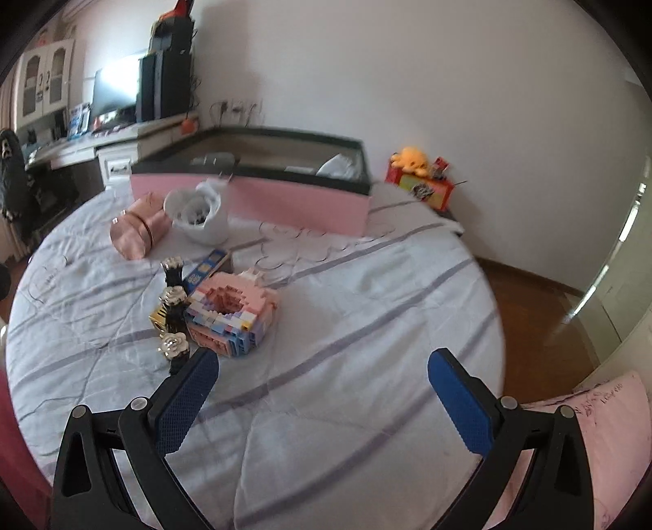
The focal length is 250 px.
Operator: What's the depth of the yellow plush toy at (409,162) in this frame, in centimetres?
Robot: 104.4cm, roughly.
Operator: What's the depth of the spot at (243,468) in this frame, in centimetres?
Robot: 8.7cm, roughly.
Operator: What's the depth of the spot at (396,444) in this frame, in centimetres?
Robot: 10.5cm, roughly.
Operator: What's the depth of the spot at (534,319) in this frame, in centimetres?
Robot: 128.6cm, roughly.
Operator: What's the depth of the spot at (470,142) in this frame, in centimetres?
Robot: 107.5cm, roughly.
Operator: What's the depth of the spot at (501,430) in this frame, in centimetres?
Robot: 4.9cm, roughly.
